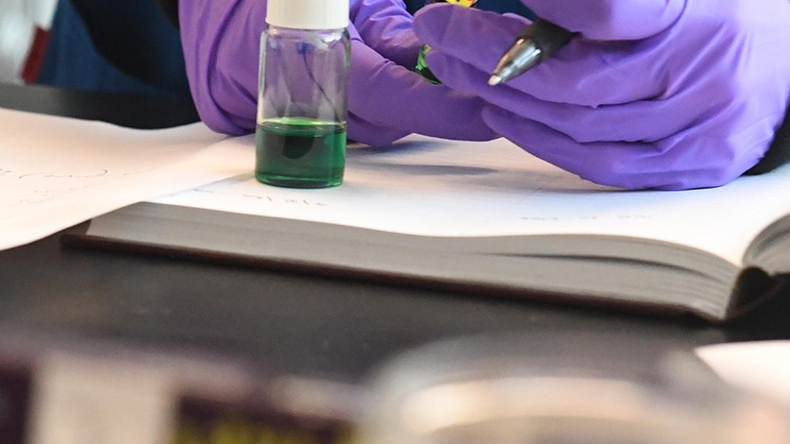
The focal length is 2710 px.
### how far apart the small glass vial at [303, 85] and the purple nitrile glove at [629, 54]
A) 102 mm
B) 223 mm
A) 102 mm

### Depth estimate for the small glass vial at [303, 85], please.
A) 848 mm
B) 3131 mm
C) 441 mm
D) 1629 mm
A) 848 mm

